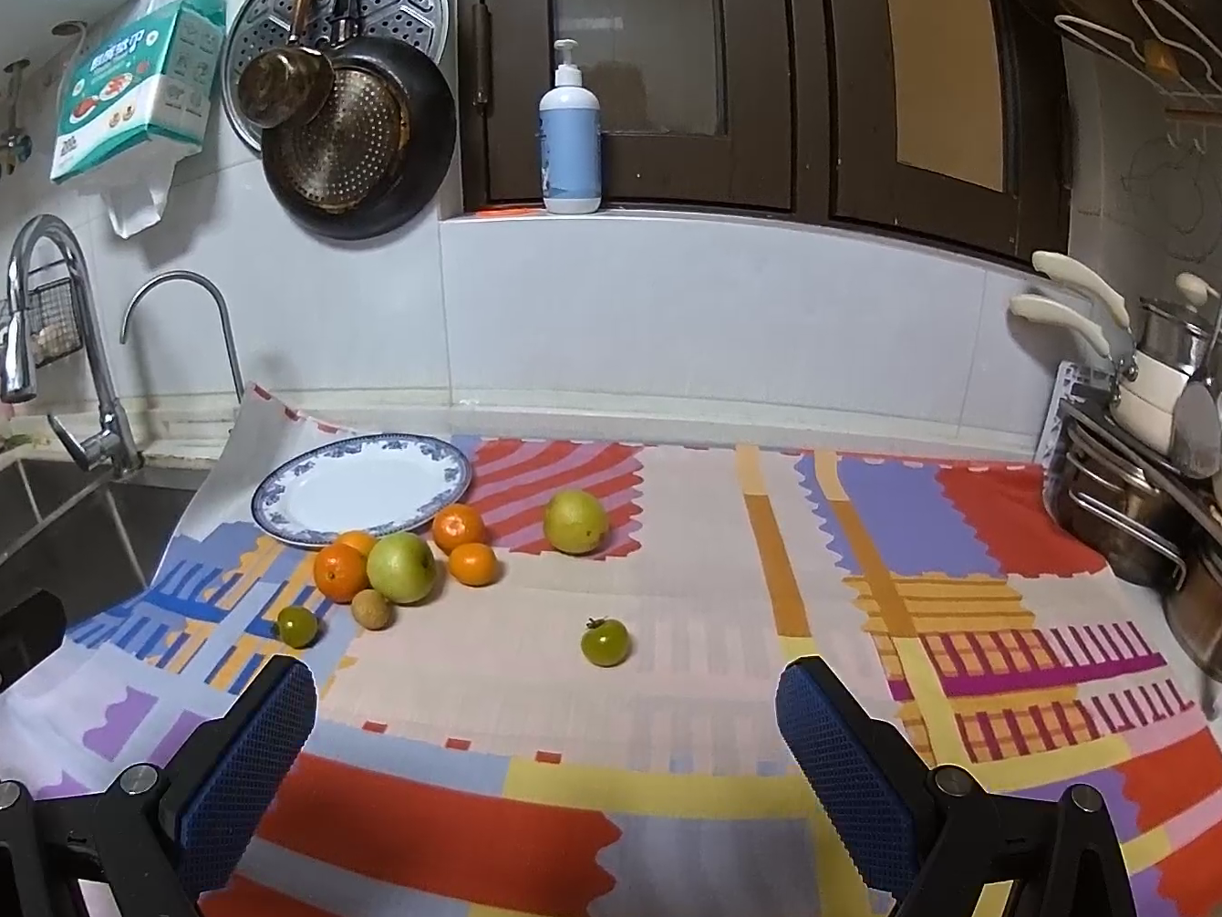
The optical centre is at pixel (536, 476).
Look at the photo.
**how far is the green apple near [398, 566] from the camera along each axis (x right, y down, z forward)? give three numbers in inches.**
[-3.9, 2.0, 14.5]

